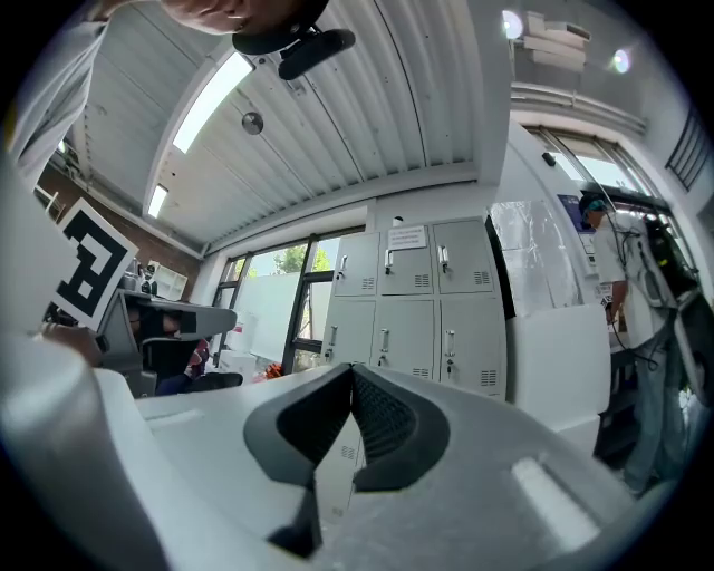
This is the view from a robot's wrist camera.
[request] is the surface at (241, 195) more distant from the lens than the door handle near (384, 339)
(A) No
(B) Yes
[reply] (B) Yes
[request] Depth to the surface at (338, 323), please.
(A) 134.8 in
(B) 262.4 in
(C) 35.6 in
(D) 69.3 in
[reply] (C) 35.6 in
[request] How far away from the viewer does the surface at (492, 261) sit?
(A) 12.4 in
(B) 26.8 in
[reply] (B) 26.8 in
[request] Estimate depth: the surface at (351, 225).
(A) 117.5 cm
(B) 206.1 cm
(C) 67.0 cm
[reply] (B) 206.1 cm
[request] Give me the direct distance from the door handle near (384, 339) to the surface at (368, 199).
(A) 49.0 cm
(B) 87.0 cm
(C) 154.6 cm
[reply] (C) 154.6 cm
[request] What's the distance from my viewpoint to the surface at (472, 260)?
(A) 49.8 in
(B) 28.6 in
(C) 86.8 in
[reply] (B) 28.6 in
